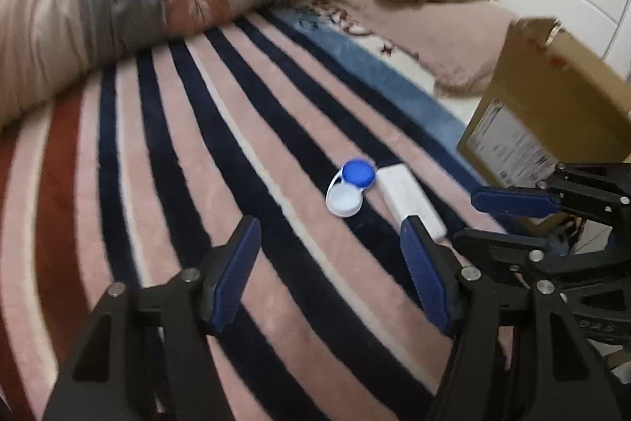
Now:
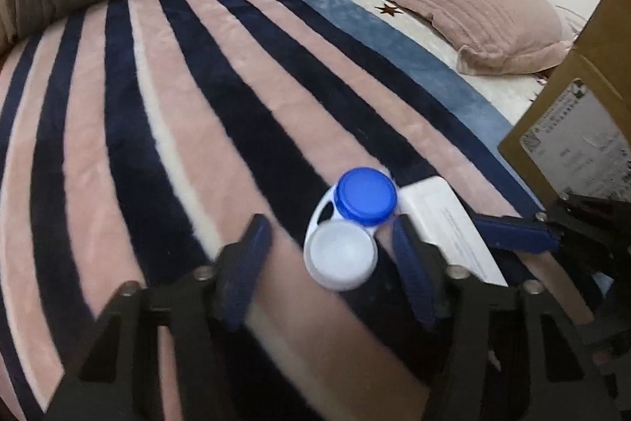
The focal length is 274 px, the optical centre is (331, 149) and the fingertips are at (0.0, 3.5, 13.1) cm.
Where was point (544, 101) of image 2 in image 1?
[479, 114]
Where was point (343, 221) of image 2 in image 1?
[345, 184]
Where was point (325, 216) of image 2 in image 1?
[337, 183]
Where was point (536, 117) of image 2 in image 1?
[475, 125]
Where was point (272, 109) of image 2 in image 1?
[307, 130]
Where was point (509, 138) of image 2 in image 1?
[462, 140]
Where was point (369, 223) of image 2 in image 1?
[359, 186]
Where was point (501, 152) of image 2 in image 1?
[459, 150]
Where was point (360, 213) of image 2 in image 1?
[354, 181]
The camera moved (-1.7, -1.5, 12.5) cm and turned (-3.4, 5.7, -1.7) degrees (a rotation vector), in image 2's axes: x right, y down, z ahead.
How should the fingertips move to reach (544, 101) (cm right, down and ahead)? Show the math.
Match in image 1: (479, 114)
Lens distortion: too large to triangulate
Estimated depth ≈ 14.5 cm
Right of the camera ≈ 14.8 cm
Down from the camera ≈ -3.3 cm
From the fingertips = (right, down, depth) − fingertips = (14.8, -3.3, 14.5) − (0.0, 3.5, 13.1) = (14.8, -6.8, 1.4) cm
Between the fingers? no
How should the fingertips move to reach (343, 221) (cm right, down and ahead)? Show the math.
Match in image 1: (345, 184)
Lens distortion: small
Corrected for the turn = (345, 184) rotated by (3.4, -5.7, 1.7) degrees = (317, 168)
Shift in y = 168 − 221 = -53 px
Pixels from centre = 168 − 149 = 19 px
Depth = (focal length × move down − pixels from centre × move ahead) / shift = (274 × (-1.5) − 19 × 12.5) / (-53) = (-411 − 237.5) / (-53) = -648.5 / (-53) = 12.2 cm
Right of the camera = (x − centre x) × depth / focal length = (343 − 331) × 12.2 / 274 = 0.5 cm
Down from the camera = (y − centre y) × depth / focal length = (221 − 149) × 12.2 / 274 = 3.2 cm
From the fingertips = (right, down, depth) − fingertips = (0.5, 3.2, 12.2) − (0.0, 3.5, 13.1) = (0.5, -0.3, -0.9) cm
Between the fingers? yes
